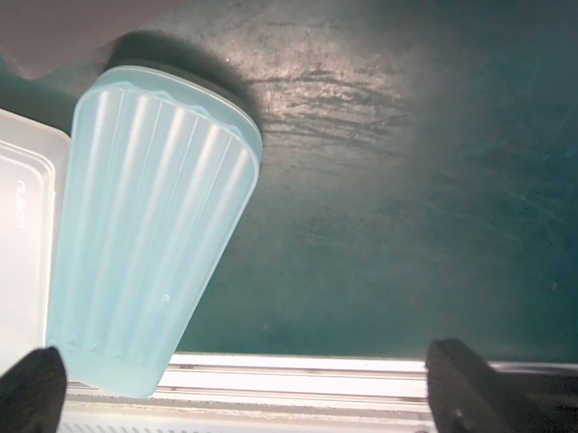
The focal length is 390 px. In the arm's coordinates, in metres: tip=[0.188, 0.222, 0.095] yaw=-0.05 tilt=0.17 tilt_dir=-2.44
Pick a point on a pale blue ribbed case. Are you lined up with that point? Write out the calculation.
Pale blue ribbed case: pixel (167, 147)
Where the gripper would land: (266, 161)
Error right in the image ≈ -0.038 m
Error up in the image ≈ 0.016 m
Image right, in the arm's axes = (cos(yaw), sin(yaw)) = (cos(-0.05), sin(-0.05)) = (0.999, -0.050)
Image up, in the arm's axes = (-sin(yaw), cos(yaw)) = (0.050, 0.999)
Move = error right × image right + error up × image up = -0.038 × (0.999, -0.050) + 0.016 × (0.050, 0.999) = (-0.037, 0.018) m
Goal = tip + move = (0.188, 0.222) + (-0.037, 0.018) = (0.151, 0.240) m
Length of the move = √((-0.037)² + 0.018²) = 0.041 m
Lined up (within 0.02 m)? 0.041 ≥ 0.02, so no
